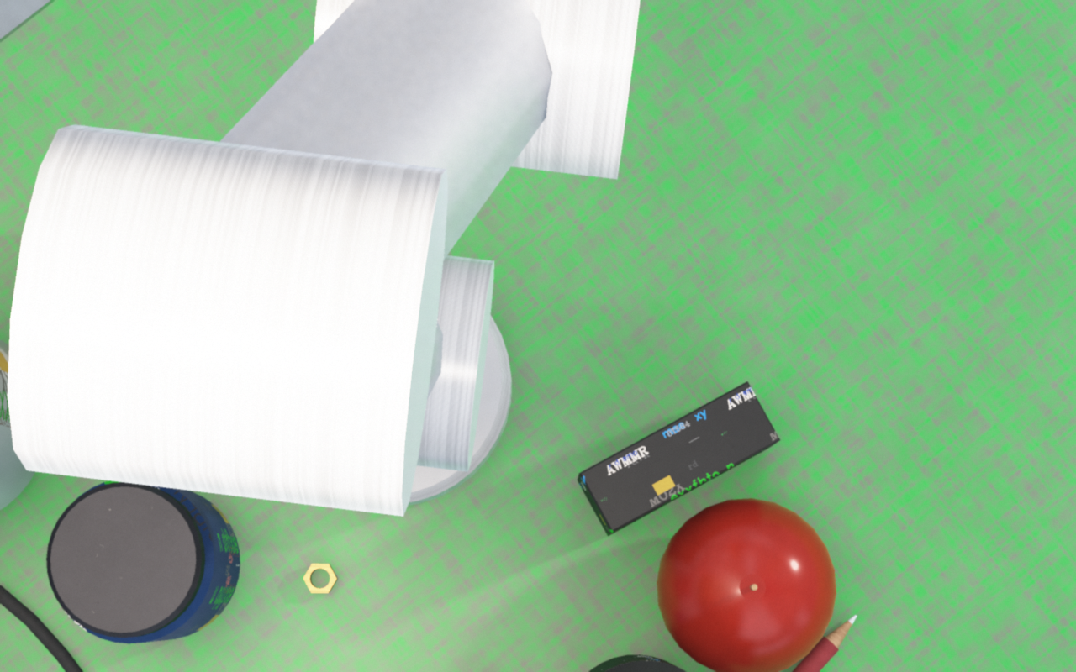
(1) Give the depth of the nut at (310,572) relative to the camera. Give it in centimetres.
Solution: In camera coordinates, the nut at (310,572) has a depth of 115.3 cm.
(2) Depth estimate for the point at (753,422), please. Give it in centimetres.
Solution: The point at (753,422) lies at roughly 109.8 cm from the camera.
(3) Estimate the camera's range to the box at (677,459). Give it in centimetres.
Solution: Seen from the camera, the box at (677,459) lies at a depth of 109.7 cm.
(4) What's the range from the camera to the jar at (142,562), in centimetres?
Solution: The jar at (142,562) lies at roughly 104.3 cm from the camera.
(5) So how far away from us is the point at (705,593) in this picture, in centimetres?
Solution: The depth of the point at (705,593) is 109.2 cm.
